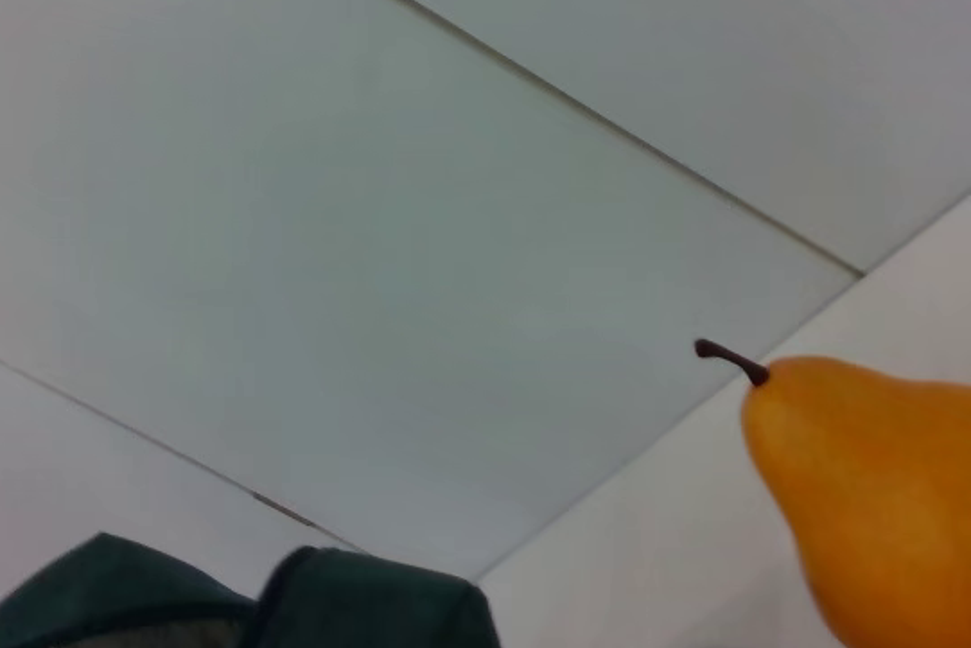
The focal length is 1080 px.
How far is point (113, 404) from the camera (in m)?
0.662
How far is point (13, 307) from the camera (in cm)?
62.4
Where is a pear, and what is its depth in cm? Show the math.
Location: (873, 514)
Opposite edges: (832, 359), (832, 630)
Apparent size = 630 - 359 = 271 px
Real size ≈ 6.8 cm
Depth = focal length * real size / apparent size = 1080 * 6.8 / 271 = 27.1 cm
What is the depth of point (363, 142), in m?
0.478
